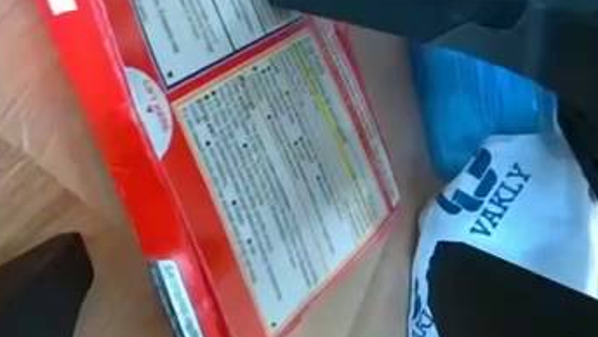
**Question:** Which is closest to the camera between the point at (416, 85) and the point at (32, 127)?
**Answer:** The point at (32, 127).

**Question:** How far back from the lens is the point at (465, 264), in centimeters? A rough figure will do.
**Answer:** Approx. 10 centimetres.

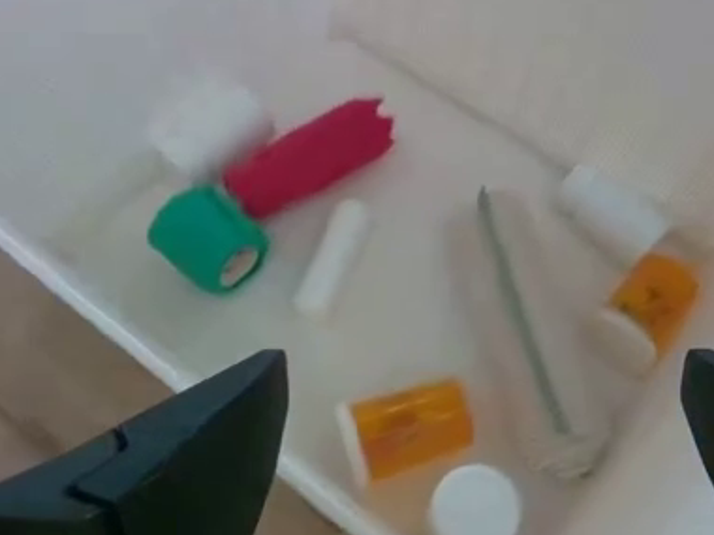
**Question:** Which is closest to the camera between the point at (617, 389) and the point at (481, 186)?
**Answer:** The point at (617, 389).

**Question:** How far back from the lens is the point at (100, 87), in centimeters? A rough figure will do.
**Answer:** Approx. 36 centimetres.

